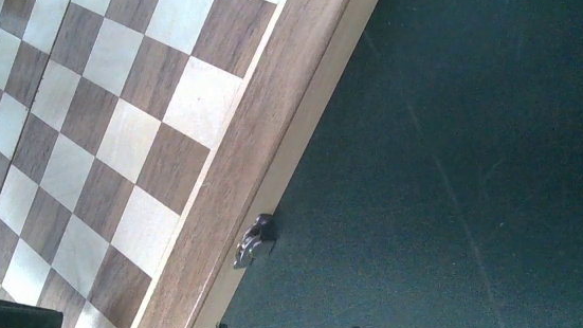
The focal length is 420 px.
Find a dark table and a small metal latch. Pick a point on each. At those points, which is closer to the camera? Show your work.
Dark table: at (472, 164), depth ≈ 14.6 cm
Small metal latch: at (255, 241), depth ≈ 16.9 cm
Compare the depths: 14.6 < 16.9
Closer to the camera: dark table
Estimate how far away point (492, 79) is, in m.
0.14
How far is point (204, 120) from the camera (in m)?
0.17
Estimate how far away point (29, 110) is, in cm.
22.1
